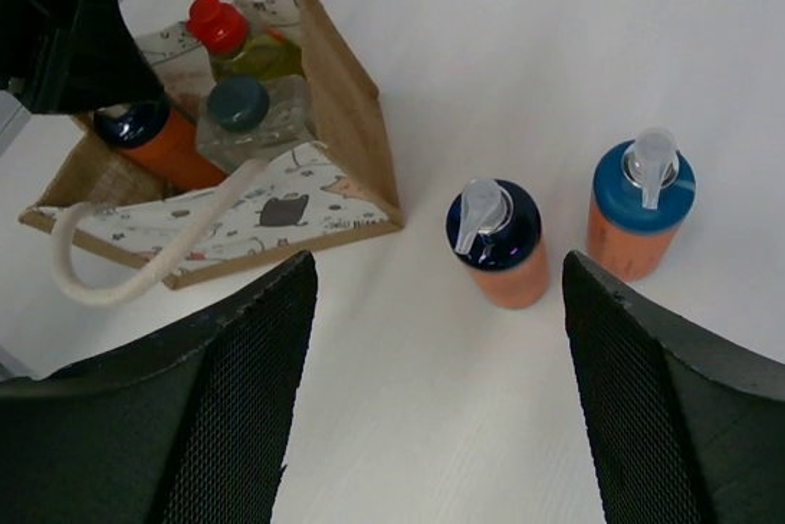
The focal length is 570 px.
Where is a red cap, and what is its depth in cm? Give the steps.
Pixel: (216, 23)
Edge pixels: (200, 40), (233, 7)
Size in pixels = sqrt((233 - 200)^2 + (40 - 7)^2) = 47 px
Actual size ≈ 2.8 cm
Distance from the camera = focal length * actual size / size in pixels = 570 * 2.8 / 47 = 34.0 cm
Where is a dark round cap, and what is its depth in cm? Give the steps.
Pixel: (239, 100)
Edge pixels: (218, 123), (260, 82)
Size in pixels = sqrt((260 - 218)^2 + (123 - 82)^2) = 59 px
Actual size ≈ 3.5 cm
Distance from the camera = focal length * actual size / size in pixels = 570 * 3.5 / 59 = 33.8 cm
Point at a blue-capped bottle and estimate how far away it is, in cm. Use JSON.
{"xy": [654, 196], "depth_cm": 26.8}
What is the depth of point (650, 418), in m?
0.09
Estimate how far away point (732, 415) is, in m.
0.06
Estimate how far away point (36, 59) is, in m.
0.28
